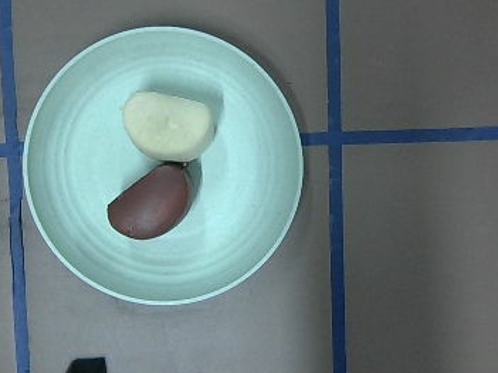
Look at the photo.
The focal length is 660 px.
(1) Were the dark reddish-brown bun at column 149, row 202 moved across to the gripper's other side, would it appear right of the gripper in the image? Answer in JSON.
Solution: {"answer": "yes"}
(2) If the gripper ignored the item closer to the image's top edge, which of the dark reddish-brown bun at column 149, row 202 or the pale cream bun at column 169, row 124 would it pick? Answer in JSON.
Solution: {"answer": "the dark reddish-brown bun"}
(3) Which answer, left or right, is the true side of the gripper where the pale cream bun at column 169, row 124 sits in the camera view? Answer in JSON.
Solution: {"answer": "left"}
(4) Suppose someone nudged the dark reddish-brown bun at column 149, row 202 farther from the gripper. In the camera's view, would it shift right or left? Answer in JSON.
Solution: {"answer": "left"}
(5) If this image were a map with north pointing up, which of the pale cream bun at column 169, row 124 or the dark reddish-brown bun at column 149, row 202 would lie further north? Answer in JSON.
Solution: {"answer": "the pale cream bun"}
